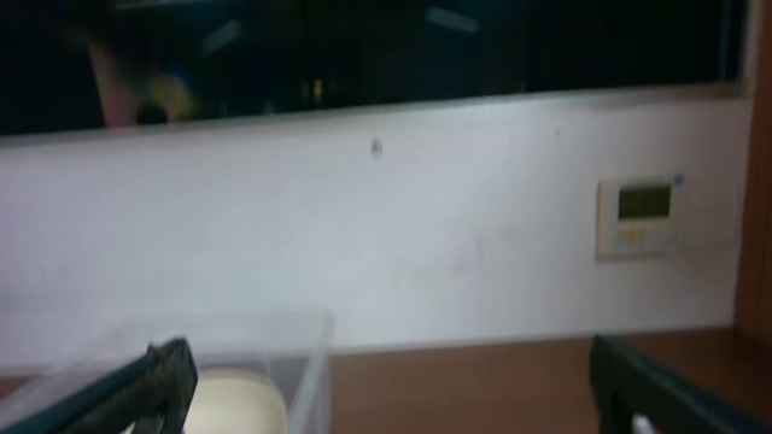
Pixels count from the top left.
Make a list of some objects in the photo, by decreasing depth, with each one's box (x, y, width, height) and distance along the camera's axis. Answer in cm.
- white wall thermostat: [597, 174, 88, 84], 59.9 cm
- clear plastic container: [0, 312, 332, 122], 49.9 cm
- white round object: [185, 370, 103, 64], 44.5 cm

